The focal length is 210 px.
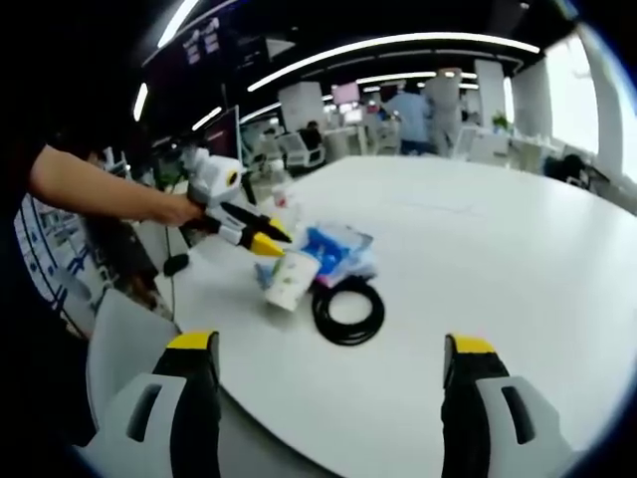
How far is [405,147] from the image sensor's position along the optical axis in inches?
96.27

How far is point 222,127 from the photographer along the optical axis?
0.656 metres

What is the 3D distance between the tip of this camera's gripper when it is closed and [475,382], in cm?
8.8

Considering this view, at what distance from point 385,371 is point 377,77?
608.9 cm

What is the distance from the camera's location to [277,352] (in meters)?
0.255

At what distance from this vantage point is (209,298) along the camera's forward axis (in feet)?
1.218

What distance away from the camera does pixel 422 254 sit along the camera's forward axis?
362 mm

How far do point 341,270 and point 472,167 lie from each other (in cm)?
84.2

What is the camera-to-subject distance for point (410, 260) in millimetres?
358

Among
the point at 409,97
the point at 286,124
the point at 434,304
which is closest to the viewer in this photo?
the point at 434,304

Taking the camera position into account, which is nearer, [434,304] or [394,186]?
[434,304]

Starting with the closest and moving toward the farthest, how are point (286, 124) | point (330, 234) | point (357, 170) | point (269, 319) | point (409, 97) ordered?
point (269, 319) → point (330, 234) → point (357, 170) → point (409, 97) → point (286, 124)

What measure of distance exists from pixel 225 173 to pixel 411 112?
8.576 ft

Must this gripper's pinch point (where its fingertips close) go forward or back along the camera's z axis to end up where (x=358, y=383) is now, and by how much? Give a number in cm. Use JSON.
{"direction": "forward", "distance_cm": 7.2}

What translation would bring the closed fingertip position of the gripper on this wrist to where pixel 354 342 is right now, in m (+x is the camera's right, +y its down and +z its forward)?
(0.024, 0.071, 0.119)

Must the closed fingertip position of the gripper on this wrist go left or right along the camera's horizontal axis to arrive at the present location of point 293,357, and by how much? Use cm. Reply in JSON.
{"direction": "left", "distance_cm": 5.6}

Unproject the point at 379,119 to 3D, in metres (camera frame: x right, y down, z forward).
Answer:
(1.139, -2.700, 3.943)

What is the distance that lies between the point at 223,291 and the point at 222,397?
0.226 m

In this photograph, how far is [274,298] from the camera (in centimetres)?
28.0

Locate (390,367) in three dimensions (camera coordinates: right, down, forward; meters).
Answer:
(0.074, 0.147, 0.209)

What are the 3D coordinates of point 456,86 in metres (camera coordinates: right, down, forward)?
(1.497, -1.821, 1.590)

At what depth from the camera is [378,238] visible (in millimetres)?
433

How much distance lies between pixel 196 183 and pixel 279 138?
3818mm

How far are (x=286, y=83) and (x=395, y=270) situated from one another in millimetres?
6284

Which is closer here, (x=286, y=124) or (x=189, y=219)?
(x=189, y=219)

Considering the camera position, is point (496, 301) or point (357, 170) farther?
point (357, 170)

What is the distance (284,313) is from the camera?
0.314 metres
